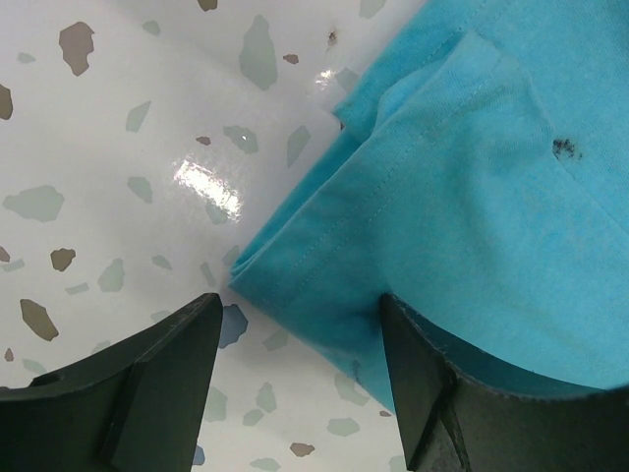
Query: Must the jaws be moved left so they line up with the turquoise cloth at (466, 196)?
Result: no
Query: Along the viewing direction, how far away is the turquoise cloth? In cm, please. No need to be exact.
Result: 13 cm
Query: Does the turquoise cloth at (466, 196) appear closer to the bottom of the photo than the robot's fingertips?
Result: no
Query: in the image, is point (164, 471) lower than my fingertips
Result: yes
